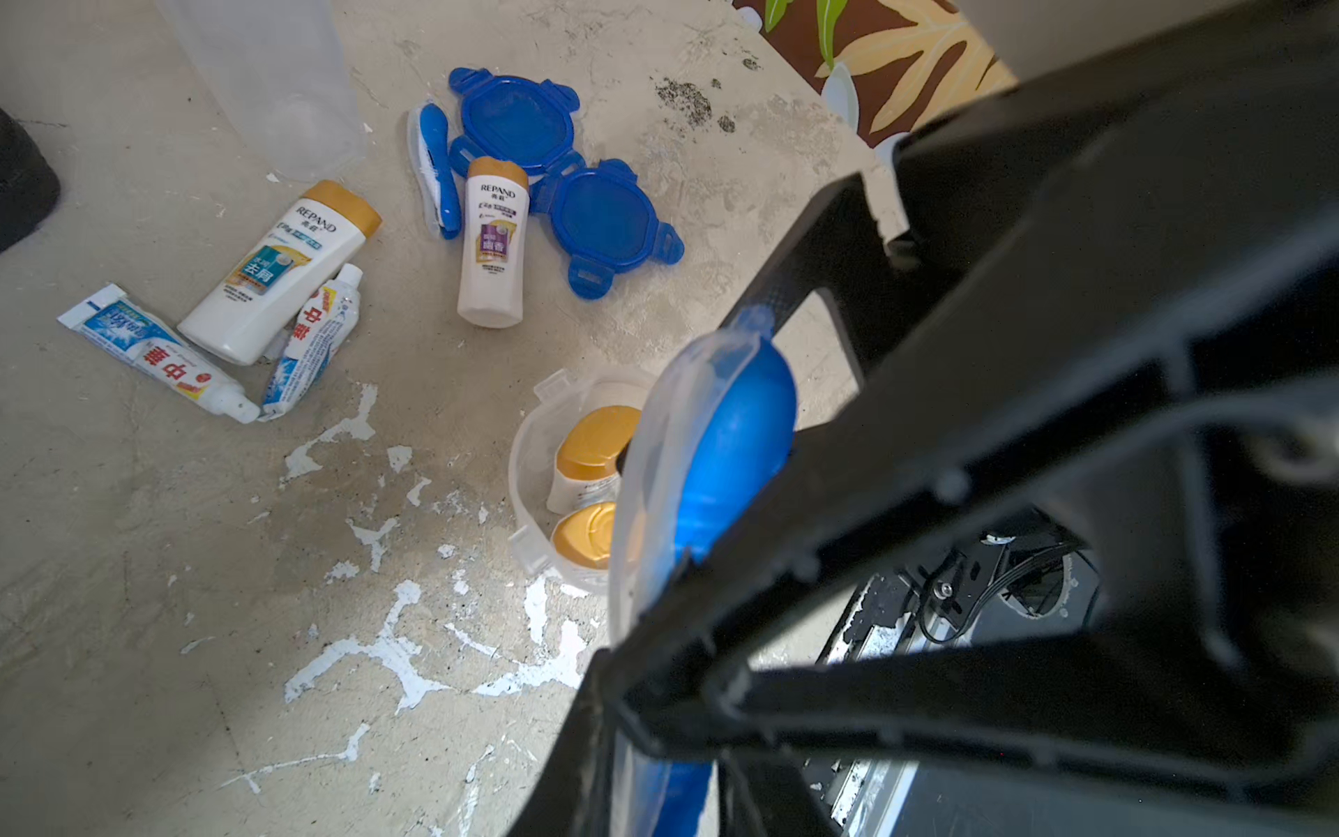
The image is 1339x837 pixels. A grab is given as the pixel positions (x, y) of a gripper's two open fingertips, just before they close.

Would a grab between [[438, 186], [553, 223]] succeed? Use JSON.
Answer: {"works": true}

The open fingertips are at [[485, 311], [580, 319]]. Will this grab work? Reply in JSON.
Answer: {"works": false, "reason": "finger_hits_object"}

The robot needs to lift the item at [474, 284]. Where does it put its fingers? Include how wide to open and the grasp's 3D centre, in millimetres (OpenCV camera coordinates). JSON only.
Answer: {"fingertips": [[450, 241], [539, 254]], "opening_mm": 60, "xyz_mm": [-120, -110, 334]}

